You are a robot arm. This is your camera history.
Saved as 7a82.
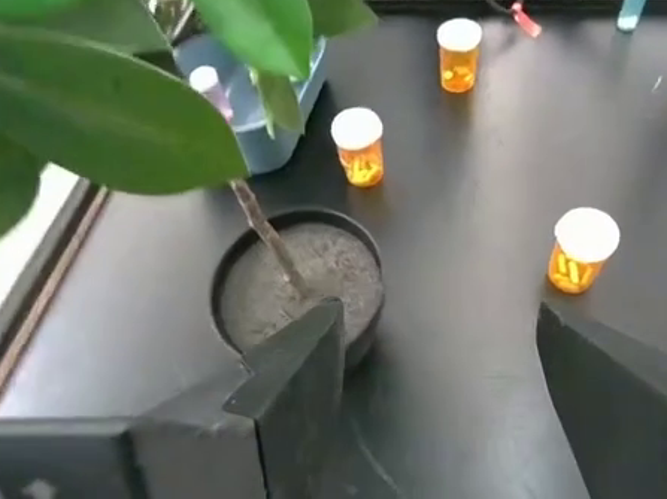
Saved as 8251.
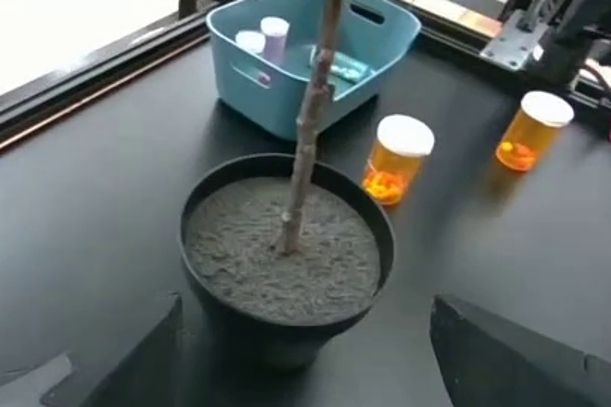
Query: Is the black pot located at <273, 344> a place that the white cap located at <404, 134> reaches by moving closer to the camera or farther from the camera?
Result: Closer.
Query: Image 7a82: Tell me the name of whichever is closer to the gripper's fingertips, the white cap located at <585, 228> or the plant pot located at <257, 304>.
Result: The plant pot.
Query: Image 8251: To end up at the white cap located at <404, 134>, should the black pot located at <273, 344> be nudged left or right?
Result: Right.
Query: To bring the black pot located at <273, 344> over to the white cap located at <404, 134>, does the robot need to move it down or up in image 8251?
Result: Up.
